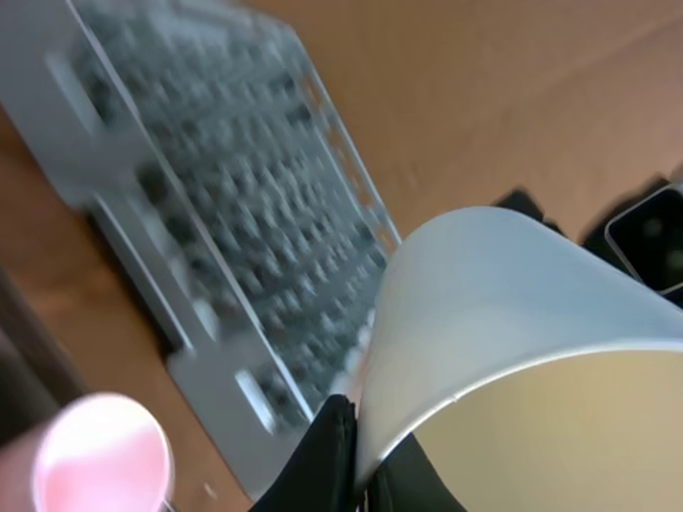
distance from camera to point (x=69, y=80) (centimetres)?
roughly 35.0 centimetres
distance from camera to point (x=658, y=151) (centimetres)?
roughly 75.4 centimetres
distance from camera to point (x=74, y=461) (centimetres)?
roughly 25.8 centimetres
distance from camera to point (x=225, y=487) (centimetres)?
roughly 41.4 centimetres
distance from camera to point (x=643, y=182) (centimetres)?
roughly 77.5 centimetres
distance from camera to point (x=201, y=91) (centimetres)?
roughly 47.2 centimetres
